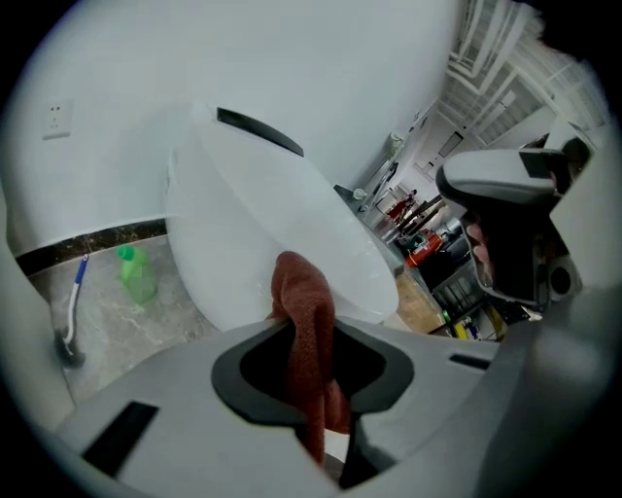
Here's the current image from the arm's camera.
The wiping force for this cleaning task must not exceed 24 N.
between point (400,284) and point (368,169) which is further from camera That would be point (368,169).
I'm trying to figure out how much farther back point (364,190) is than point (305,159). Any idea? Roughly 1672mm farther from the camera.
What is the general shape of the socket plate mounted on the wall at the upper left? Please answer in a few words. Roughly square, with flat sides
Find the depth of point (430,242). It's about 1262mm away.
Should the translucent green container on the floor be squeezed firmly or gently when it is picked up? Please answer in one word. Gently
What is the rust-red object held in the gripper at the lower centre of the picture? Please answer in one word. Cloth
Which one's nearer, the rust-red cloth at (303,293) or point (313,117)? The rust-red cloth at (303,293), it seems.
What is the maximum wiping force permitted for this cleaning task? The maximum permitted wiping force is 24 N.
